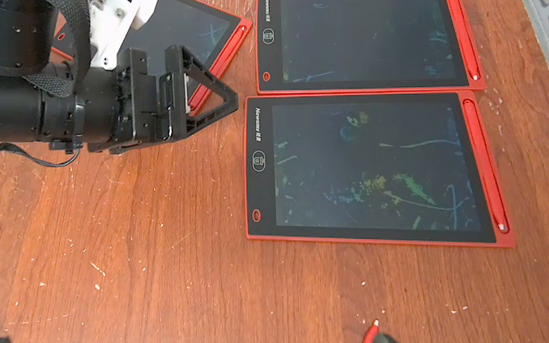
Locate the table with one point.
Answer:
(141, 281)

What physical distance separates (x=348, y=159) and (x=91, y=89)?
0.810 feet

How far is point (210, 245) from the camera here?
1.099 feet

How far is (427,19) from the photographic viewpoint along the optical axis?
44.3 cm

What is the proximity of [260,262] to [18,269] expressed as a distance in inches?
9.07

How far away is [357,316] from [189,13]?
1.154ft

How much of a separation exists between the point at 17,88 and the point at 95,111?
5.1 centimetres

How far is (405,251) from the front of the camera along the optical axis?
35.1 centimetres

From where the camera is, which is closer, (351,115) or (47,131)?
(47,131)

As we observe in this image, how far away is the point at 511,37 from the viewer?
0.43 meters

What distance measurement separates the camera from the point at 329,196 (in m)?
0.36

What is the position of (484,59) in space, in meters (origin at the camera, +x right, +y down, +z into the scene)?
(0.211, -0.110, 0.428)

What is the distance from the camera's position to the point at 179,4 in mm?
431

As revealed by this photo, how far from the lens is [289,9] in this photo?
43.6 centimetres

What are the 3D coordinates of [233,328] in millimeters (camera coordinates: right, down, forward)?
(-38, 124, 314)

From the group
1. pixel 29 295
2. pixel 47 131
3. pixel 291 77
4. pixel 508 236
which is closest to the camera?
pixel 47 131

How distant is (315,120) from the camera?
1.268 ft

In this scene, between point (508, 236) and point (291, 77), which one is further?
point (291, 77)
